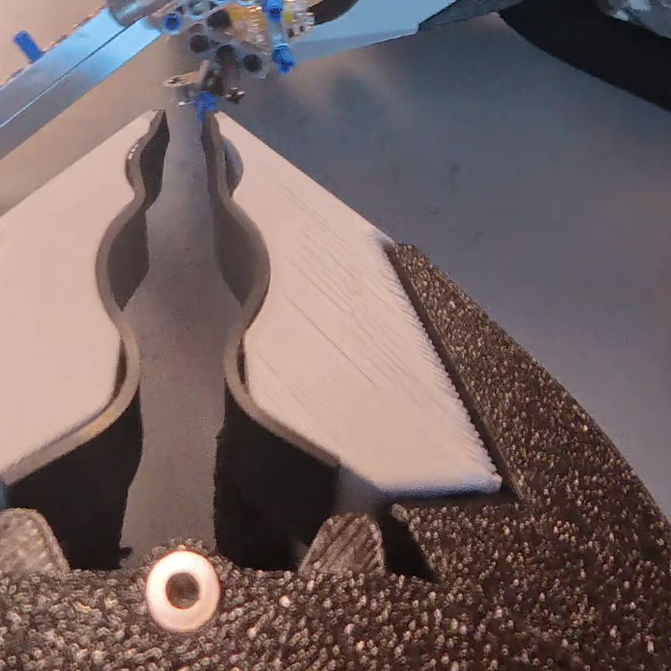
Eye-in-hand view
distance from camera to the spot at pixel (563, 299)? 27.9 cm
What is the distance between the spot at pixel (457, 365) and the spot at pixel (563, 299), measured point to point? 20.8 cm
distance camera the spot at pixel (185, 322) 19.0 cm
the spot at pixel (652, 240) further from lens than the spot at pixel (158, 533)
Yes or no? yes
Camera-to-spot at pixel (457, 365) range? 8.5 cm
Which sits closer to the camera, the spot at pixel (236, 463) or the spot at pixel (623, 125), in this frame? the spot at pixel (236, 463)
I'd like to know the distance between the spot at pixel (652, 240) and the spot at pixel (236, 463). 28.9 cm
